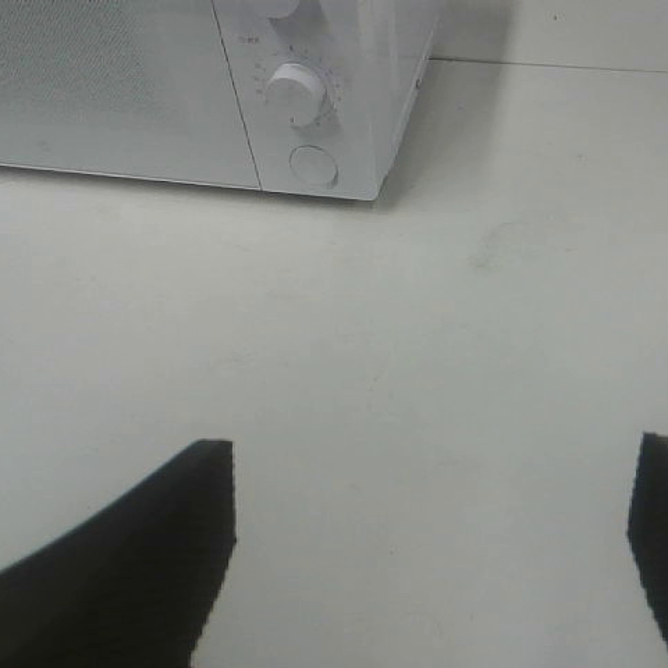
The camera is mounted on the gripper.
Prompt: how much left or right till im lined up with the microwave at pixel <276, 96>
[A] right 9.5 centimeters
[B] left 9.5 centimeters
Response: [B] left 9.5 centimeters

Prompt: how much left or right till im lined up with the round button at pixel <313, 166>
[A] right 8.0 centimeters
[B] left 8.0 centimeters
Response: [B] left 8.0 centimeters

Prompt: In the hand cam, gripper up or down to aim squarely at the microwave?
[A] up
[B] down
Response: [A] up

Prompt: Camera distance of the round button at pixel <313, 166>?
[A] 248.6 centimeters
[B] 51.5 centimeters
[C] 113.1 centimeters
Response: [B] 51.5 centimeters

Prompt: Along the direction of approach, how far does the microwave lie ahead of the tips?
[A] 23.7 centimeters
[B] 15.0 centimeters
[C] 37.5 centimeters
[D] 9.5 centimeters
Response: [C] 37.5 centimeters

